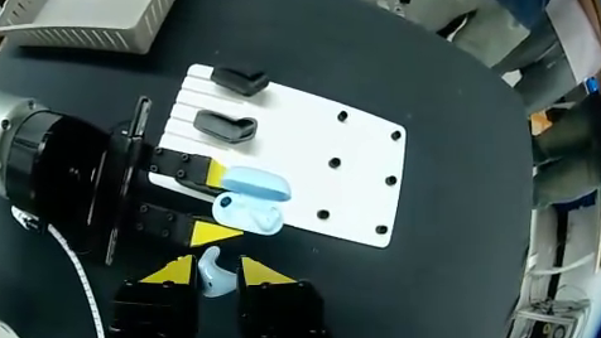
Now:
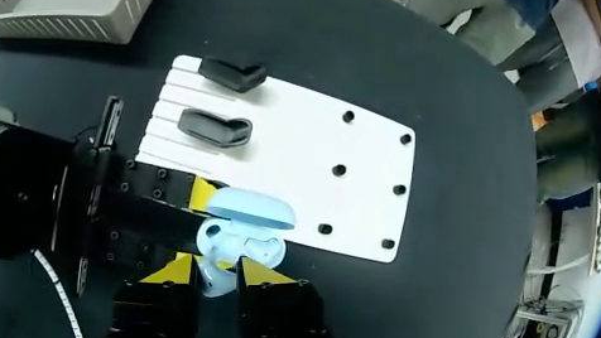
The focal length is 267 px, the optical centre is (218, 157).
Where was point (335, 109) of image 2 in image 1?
[330, 109]
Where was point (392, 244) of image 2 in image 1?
[385, 229]
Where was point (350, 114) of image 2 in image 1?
[344, 114]
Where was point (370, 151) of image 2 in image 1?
[363, 146]
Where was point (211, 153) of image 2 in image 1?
[222, 148]
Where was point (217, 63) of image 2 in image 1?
[227, 71]
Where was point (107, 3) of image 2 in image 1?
[129, 17]
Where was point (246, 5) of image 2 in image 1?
[252, 19]
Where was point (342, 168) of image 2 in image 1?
[337, 161]
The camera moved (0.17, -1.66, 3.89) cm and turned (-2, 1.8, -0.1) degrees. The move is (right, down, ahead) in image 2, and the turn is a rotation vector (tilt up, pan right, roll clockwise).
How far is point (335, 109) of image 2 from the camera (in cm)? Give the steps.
Same point in image 1: (330, 109)
Lens distortion: too large to triangulate
Depth by eye ~ 26.6 cm
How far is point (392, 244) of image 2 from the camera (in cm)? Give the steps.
Same point in image 1: (385, 229)
Lens distortion: too large to triangulate
Depth by eye ~ 23.3 cm
